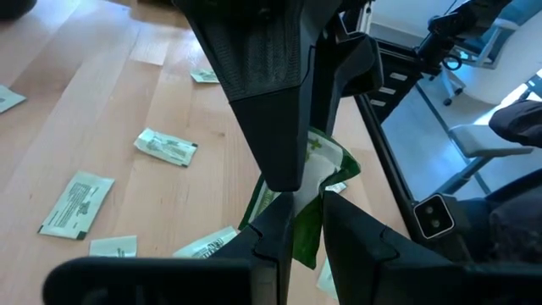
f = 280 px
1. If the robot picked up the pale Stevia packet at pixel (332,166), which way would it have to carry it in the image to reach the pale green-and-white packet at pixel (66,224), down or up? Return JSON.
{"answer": "down"}
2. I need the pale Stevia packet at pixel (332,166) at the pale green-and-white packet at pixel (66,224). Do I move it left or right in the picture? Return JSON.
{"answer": "left"}
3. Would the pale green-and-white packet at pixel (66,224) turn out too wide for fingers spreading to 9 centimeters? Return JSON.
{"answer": false}
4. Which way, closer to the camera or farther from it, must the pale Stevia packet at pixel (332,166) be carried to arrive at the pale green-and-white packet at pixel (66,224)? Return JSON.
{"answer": "farther"}
